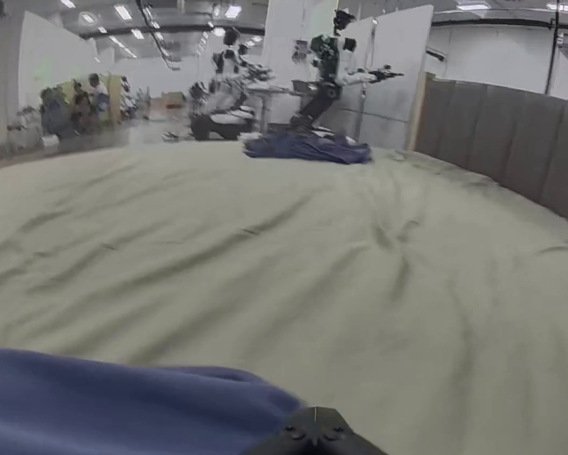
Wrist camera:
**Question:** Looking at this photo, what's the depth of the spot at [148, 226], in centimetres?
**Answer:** about 27.1 cm

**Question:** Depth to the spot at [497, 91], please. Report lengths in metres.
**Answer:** about 0.841 m

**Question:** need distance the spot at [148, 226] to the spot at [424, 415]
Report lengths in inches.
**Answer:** about 10.4 in

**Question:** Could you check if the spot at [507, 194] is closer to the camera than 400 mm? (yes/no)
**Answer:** no

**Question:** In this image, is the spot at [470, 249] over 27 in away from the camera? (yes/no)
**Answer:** no

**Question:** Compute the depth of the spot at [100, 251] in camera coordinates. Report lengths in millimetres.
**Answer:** about 223 mm

